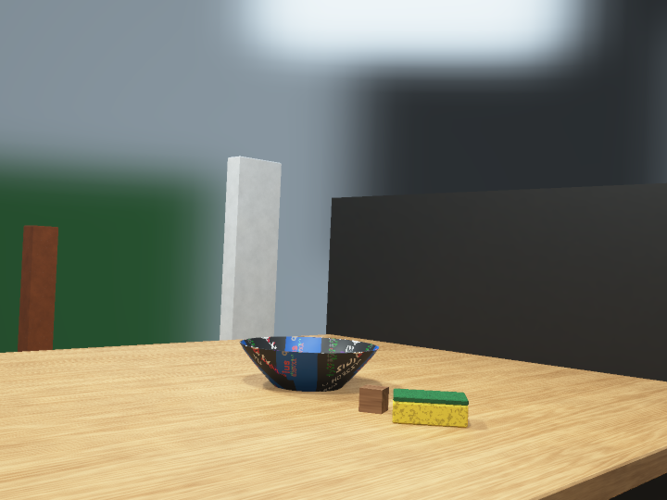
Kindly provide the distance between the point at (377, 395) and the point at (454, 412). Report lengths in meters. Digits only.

0.104

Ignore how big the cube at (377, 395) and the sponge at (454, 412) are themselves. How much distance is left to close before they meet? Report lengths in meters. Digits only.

0.012

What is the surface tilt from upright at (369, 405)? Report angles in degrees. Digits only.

0

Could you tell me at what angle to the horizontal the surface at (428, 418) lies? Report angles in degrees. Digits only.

90

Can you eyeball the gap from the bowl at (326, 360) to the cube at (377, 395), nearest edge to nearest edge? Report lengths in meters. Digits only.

0.072

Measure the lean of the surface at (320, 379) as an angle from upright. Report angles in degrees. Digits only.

43

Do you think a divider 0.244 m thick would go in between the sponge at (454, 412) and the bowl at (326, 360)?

nope

